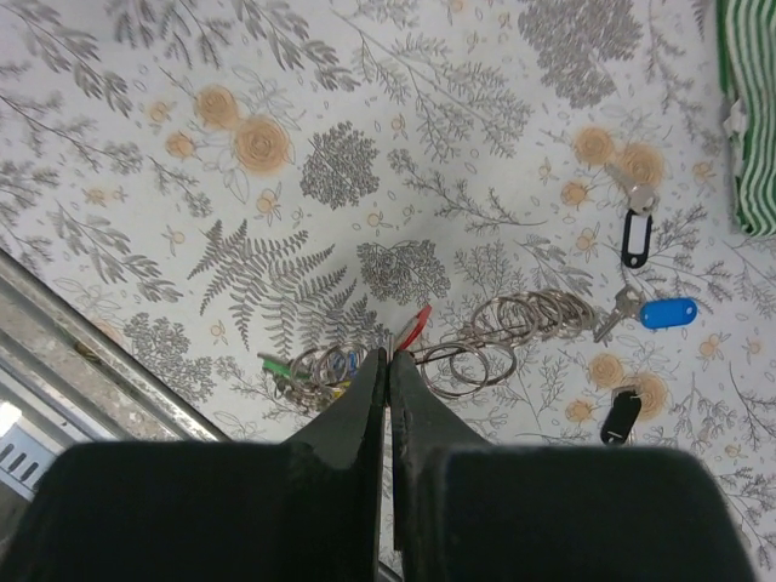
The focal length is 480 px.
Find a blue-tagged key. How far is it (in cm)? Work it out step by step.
Pixel: (658, 314)
Edges: (640, 316), (697, 309)
Size in pixels = √((697 - 640)² + (316 - 309)²) = 57 px
Real size ≈ 4.8 cm
Distance = focal length · real size / size in pixels = 480 · 4.8 / 57 = 40.4 cm
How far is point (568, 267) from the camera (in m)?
0.369
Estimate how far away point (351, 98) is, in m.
0.344
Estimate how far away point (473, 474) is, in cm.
3.3
